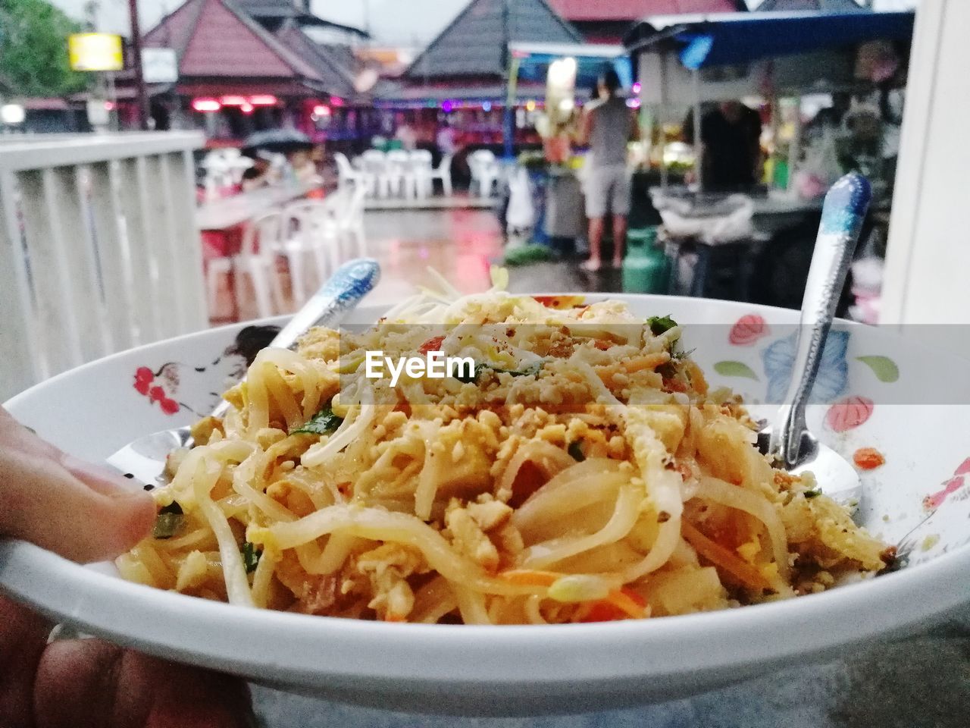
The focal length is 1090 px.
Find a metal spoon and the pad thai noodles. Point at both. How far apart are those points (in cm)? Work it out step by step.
Metal spoon: at (813, 343), depth ≈ 31.1 cm
Pad thai noodles: at (495, 478), depth ≈ 26.4 cm
Offset in the image plane ≈ 9.7 cm
Depth offset = 31.1 − 26.4 = 4.7 cm
Straight-line distance = √(offset in the image plane² + depth offset²) = √(9.7² + 4.7²) = 10.8 cm
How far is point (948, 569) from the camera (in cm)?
23.5
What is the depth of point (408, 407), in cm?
27.3
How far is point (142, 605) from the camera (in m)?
0.231
